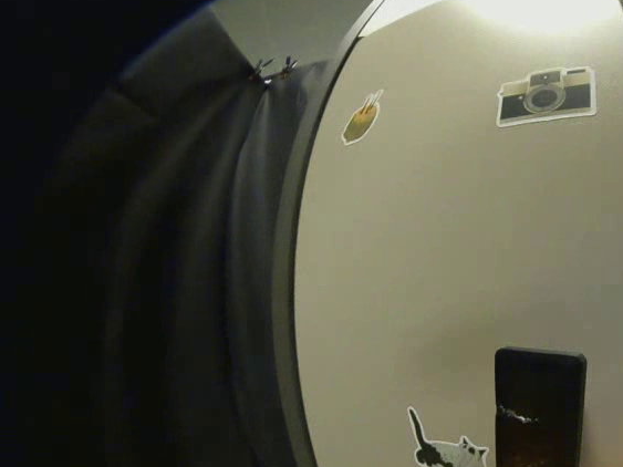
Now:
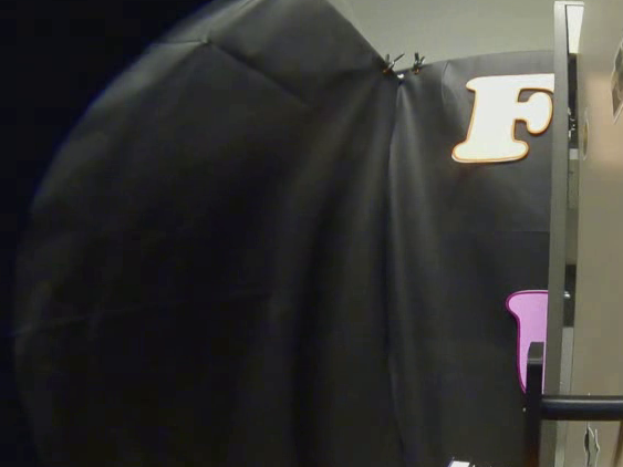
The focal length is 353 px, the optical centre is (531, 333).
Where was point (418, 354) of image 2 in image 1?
[258, 374]
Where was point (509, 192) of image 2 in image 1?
hidden
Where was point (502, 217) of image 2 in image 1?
hidden
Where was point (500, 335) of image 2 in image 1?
hidden
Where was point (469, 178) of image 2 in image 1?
hidden
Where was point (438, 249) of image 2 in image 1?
[271, 262]
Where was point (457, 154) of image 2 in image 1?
hidden
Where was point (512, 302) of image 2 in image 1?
hidden
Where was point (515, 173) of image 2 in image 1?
hidden
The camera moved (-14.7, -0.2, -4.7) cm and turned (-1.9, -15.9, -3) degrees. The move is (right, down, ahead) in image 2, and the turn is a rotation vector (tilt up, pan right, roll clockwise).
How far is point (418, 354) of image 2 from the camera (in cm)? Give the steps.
Match in image 1: (258, 374)
Lens distortion: too large to triangulate
Depth by eye ≈ 77.6 cm
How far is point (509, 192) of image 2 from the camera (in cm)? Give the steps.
Match in image 1: hidden, so can't triangulate
Depth by eye ≈ 71.4 cm
